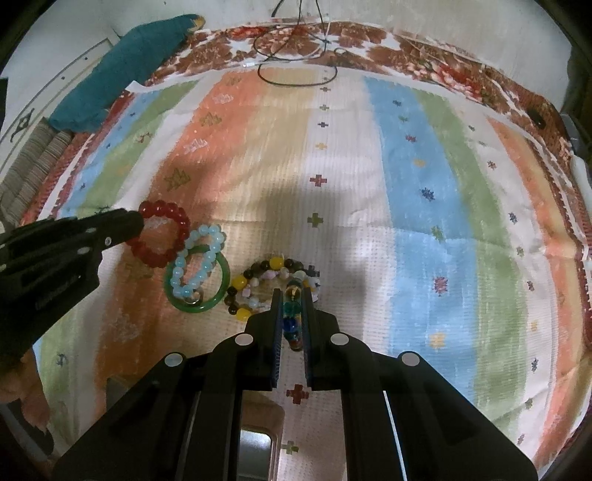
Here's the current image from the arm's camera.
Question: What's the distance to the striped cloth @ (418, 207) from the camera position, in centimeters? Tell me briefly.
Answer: Depth: 24.0 cm.

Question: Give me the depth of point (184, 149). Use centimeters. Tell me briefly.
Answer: 29.8 cm or so.

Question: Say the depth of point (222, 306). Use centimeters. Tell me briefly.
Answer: 20.5 cm or so.

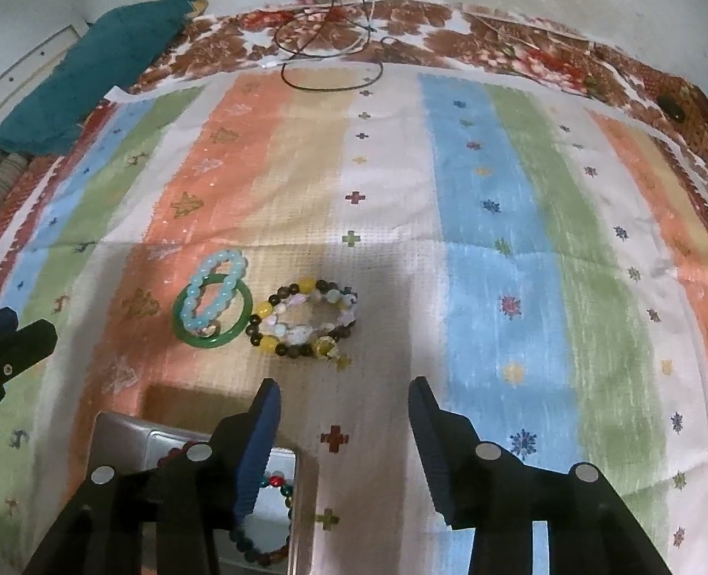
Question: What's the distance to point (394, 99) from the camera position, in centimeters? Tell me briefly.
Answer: Depth: 44.9 cm.

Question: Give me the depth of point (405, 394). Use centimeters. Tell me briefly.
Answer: 23.3 cm or so.

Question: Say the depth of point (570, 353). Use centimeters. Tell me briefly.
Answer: 24.5 cm or so.

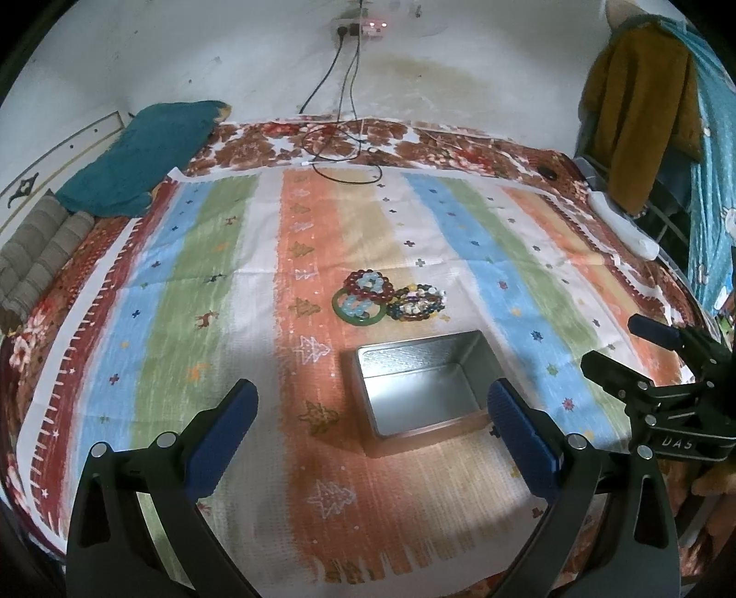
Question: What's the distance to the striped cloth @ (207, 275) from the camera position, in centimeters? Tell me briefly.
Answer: Depth: 38.1 cm.

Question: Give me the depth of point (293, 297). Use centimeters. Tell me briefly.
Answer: 37.3 cm or so.

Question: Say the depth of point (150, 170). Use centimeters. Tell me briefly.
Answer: 51.0 cm or so.

